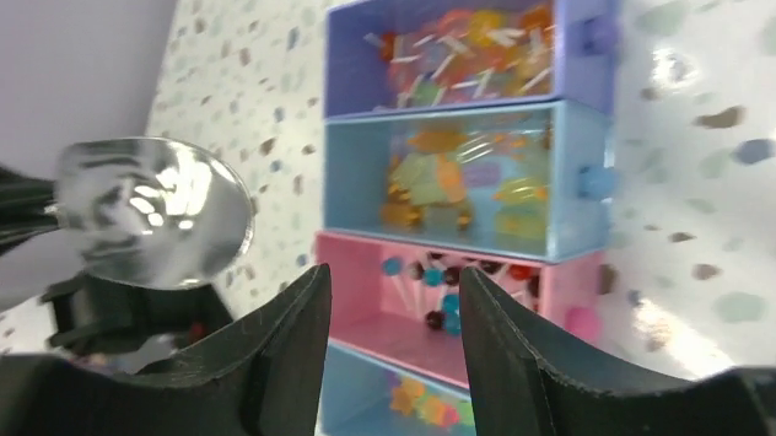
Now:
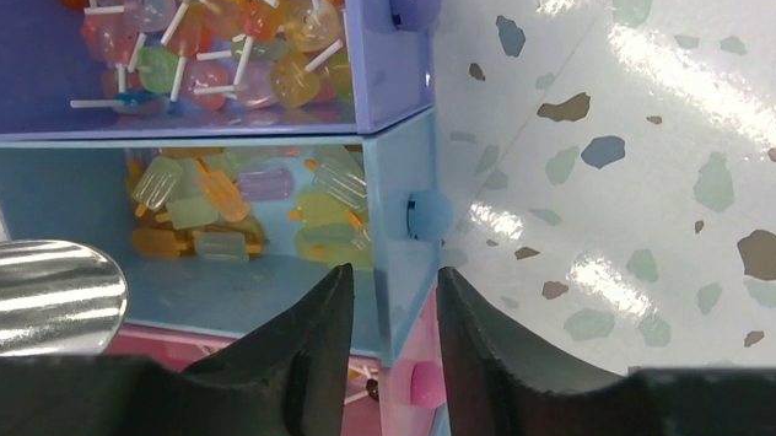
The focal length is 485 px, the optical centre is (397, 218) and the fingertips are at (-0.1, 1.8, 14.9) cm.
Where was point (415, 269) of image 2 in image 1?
[583, 217]
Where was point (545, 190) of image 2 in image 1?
[701, 184]
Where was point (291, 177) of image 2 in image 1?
[500, 169]
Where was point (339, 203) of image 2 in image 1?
[532, 185]
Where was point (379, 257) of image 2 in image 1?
[555, 196]
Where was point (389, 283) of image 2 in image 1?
[560, 218]
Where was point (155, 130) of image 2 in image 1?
[417, 108]
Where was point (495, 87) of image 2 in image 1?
[662, 105]
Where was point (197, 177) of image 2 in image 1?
[435, 167]
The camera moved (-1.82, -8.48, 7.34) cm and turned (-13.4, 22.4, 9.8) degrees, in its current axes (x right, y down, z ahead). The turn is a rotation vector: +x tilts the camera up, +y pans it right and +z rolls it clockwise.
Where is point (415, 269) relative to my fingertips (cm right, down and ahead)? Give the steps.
In image 1: (583, 217)
Lens distortion: small
Without the rotation = (583, 217) rotated by (13.4, -22.4, -9.8) degrees = (375, 89)
Parallax in y = 89 − 269 = -180 px
Pixels from centre = 89 − 218 = -129 px
Depth = (focal length × move down − pixels from centre × move ahead) / parallax = (485 × (-8.48) − (-129) × 7.34) / (-180) = (-4112.8 − (-946.86)) / (-180) = -3165.94 / (-180) = 17.6 cm
Right of the camera = (x − centre x) × depth / focal length = (415 − 397) × 17.6 / 485 = 0.7 cm
Down from the camera = (y − centre y) × depth / focal length = (269 − 218) × 17.6 / 485 = 1.9 cm
Offset = (right, down, depth) − fingertips = (0.7, 1.9, 17.6) − (-0.1, 1.8, 14.9) = (0.8, 0.1, 2.7) cm
If I closed now, would that point be between the fingertips? no
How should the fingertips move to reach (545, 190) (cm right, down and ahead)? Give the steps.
In image 1: (701, 184)
Lens distortion: small
Without the rotation = (701, 184) rotated by (13.4, -22.4, -9.8) degrees = (470, 46)
Parallax in y = 46 − 190 = -144 px
Pixels from centre = 46 − 218 = -172 px
Depth = (focal length × move down − pixels from centre × move ahead) / parallax = (485 × (-8.48) − (-172) × 7.34) / (-144) = (-4112.8 − (-1262.48)) / (-144) = -2850.32 / (-144) = 19.8 cm
Right of the camera = (x − centre x) × depth / focal length = (545 − 397) × 19.8 / 485 = 6.0 cm
Down from the camera = (y − centre y) × depth / focal length = (190 − 218) × 19.8 / 485 = -1.1 cm
Offset = (right, down, depth) − fingertips = (6.0, -1.1, 19.8) − (-0.1, 1.8, 14.9) = (6.1, -2.9, 4.9) cm
If I closed now, would that point be between the fingertips? no
